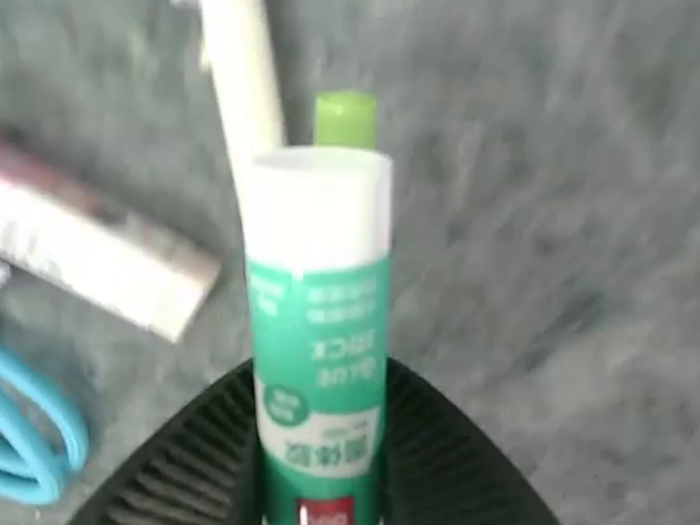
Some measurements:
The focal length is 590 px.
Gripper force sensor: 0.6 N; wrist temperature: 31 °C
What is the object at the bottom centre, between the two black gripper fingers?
A glue stick

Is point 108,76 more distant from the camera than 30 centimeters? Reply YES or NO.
NO

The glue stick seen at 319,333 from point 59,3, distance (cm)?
9.2 centimeters

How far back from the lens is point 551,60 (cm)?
12.6 centimeters

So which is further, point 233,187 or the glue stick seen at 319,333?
Point 233,187

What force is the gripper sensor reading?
The gripper force sensor reads 0.6 N.

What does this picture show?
A close-up view from a gripper camera shows several small items on or above a mottled grey surface.

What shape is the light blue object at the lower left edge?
It is curved into a rounded loop.

